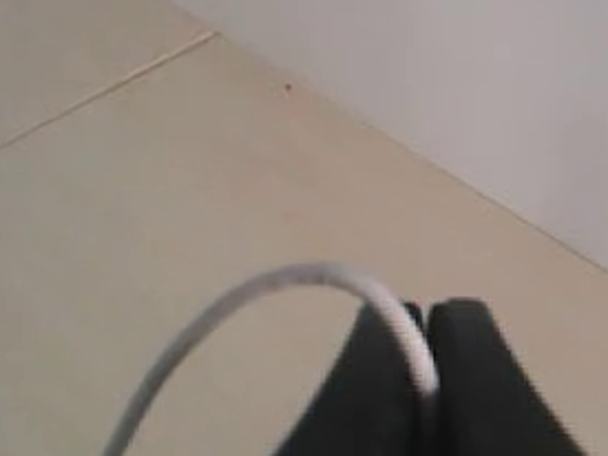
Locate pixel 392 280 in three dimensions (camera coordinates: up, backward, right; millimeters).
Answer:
(-40, -857, 69)

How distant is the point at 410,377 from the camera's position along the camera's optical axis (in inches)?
3.93

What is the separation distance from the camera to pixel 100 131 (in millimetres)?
997

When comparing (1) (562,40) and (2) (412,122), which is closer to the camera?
(1) (562,40)

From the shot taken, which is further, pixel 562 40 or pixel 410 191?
pixel 410 191

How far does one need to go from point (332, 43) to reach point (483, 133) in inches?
6.82

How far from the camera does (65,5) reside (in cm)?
114.7

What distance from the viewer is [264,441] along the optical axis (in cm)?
76.7

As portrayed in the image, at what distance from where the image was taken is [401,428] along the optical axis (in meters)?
0.092

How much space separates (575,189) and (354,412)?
767 mm

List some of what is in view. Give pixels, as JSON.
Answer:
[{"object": "cable", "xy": [175, 350]}]

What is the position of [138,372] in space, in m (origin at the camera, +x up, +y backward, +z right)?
(-0.100, -0.812, -0.115)

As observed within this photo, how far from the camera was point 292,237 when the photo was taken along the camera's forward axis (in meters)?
0.894

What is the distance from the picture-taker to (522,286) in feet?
2.780

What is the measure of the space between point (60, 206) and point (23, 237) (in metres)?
0.041

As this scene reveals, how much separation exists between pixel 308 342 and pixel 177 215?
0.171 metres

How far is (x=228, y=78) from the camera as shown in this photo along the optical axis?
1.046 m

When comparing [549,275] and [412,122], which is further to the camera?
[412,122]
